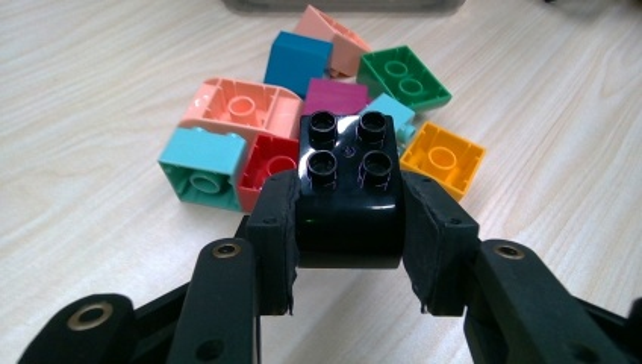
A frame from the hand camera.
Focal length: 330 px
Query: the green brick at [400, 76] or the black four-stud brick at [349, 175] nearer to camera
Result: black four-stud brick
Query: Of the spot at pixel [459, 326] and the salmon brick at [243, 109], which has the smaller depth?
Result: spot at pixel [459, 326]
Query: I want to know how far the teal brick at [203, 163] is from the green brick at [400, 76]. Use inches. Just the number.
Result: 4.6
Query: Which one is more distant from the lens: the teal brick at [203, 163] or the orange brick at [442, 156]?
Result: orange brick
